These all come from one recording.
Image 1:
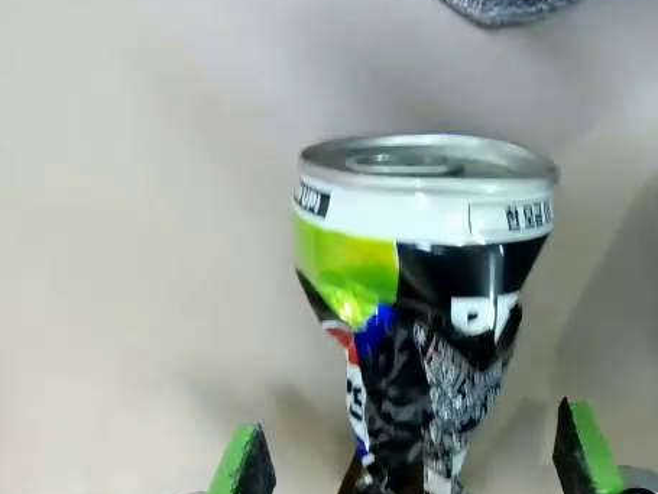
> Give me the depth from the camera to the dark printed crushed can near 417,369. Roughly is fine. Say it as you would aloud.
Ten centimetres
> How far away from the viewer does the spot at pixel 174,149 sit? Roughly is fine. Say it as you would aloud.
Fourteen centimetres
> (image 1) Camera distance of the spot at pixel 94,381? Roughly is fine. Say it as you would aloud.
Eighteen centimetres
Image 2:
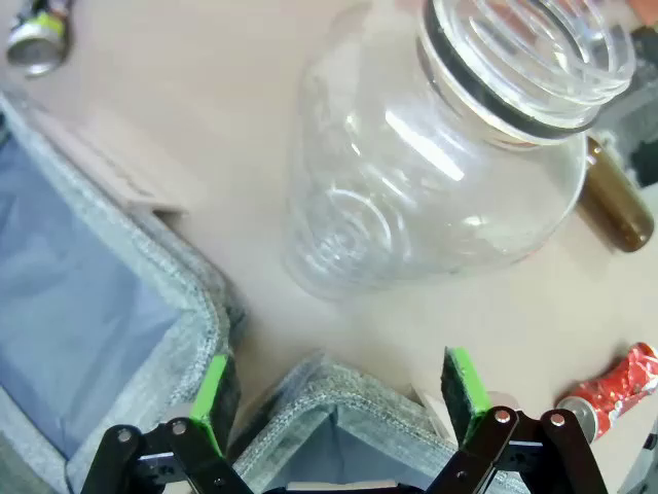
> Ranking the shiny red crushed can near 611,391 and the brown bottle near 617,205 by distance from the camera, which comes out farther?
The brown bottle
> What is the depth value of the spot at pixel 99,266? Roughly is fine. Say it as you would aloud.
Twenty-three centimetres
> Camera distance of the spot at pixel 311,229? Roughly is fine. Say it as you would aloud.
Twenty-seven centimetres
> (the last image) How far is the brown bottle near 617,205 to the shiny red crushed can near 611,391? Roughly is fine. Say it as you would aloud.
Seventeen centimetres
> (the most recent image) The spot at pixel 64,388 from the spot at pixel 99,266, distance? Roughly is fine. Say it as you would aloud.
Ten centimetres
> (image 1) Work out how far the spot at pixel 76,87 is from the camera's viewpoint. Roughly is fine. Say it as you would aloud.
Fourteen centimetres
